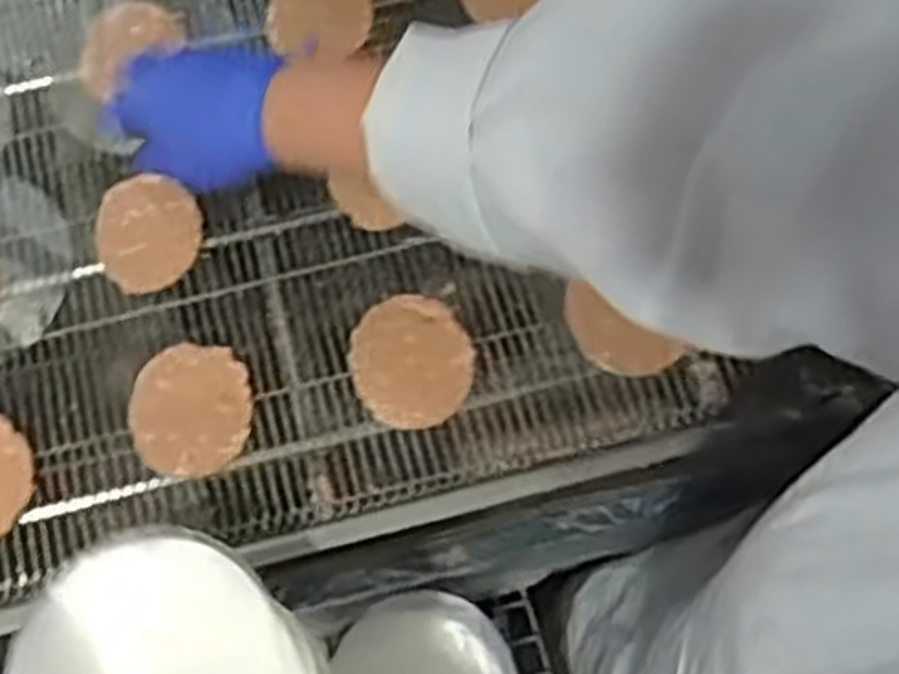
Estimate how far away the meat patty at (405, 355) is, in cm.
62.1
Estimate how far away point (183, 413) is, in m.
0.610
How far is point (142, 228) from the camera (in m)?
0.652
